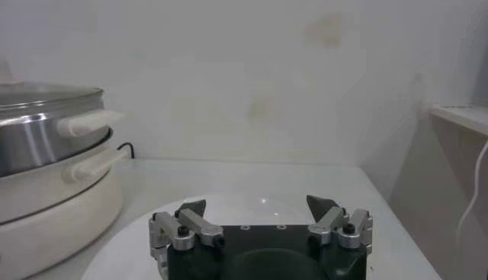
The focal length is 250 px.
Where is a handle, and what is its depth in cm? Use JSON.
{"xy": [77, 125], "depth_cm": 31.0}
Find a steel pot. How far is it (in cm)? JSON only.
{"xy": [55, 119], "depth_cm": 30.6}
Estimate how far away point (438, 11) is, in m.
0.505
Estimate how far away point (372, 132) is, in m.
0.605
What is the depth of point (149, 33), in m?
0.582
